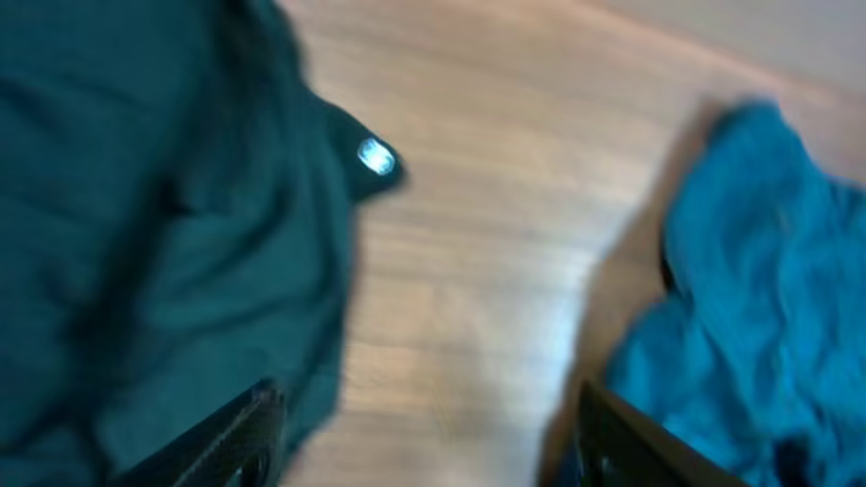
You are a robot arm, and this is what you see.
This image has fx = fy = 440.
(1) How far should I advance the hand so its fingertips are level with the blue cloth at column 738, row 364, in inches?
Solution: 8.0
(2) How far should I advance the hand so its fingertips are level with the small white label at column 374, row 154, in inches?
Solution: 9.8
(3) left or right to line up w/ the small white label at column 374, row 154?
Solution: left
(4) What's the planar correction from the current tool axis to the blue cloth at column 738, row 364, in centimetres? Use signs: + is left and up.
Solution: (-24.7, -17.1)
